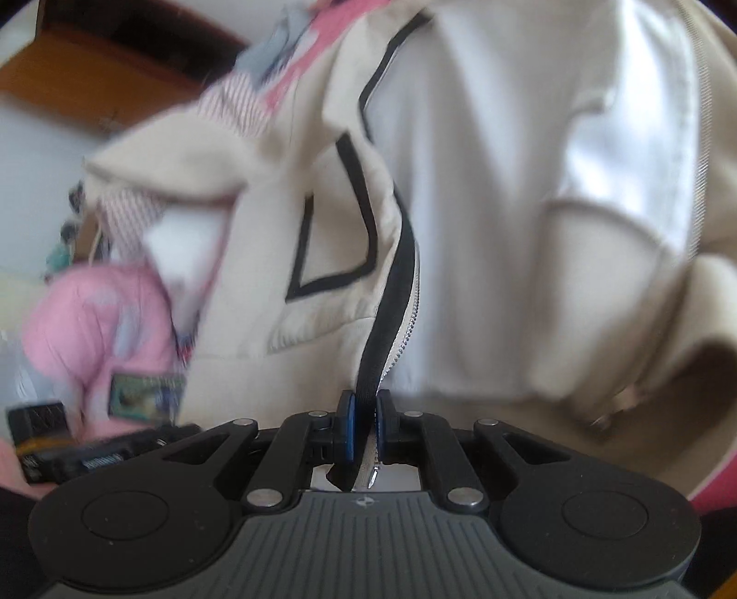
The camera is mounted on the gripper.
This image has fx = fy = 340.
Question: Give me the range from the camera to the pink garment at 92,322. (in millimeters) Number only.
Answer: 374

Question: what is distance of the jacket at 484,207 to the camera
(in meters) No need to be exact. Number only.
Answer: 0.20

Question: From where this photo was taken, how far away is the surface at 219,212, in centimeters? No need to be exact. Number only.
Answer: 45

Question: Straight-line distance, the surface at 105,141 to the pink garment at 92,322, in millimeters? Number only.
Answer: 1999

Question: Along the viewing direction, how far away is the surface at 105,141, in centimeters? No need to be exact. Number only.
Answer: 148

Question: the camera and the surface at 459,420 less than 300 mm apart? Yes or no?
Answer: yes

